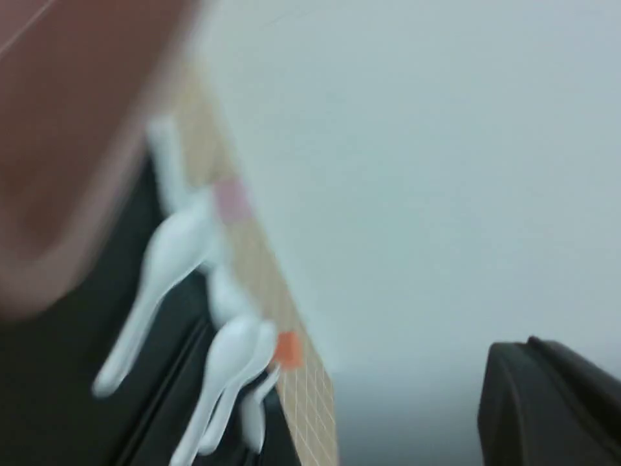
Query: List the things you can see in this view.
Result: I can see white plastic-looking spoons and other white utensils on a dark surface, a small orange object, a small pink object, a tan patterned strip, a pale plain surface, a blurry brown shape and a dark gripper part.
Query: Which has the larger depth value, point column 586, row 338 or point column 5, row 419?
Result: point column 586, row 338
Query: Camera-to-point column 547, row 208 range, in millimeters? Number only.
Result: 716
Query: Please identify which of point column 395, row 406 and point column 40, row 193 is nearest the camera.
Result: point column 40, row 193
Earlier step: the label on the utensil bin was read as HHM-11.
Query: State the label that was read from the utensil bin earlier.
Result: The label read from the utensil bin was HHM-11.
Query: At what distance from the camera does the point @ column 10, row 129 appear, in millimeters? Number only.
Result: 262
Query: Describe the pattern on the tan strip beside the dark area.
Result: The tan strip has a fine grid or woven-looking pattern.
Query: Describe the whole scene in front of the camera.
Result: The view is tilted, with several white spoon-like utensils lying on a dark area at the left. A tan strip with small orange and pink objects near it separates that area from a large, pale, plain surface. A blurry brown shape fills the upper left corner, and a dark rounded part shows at the lower right.
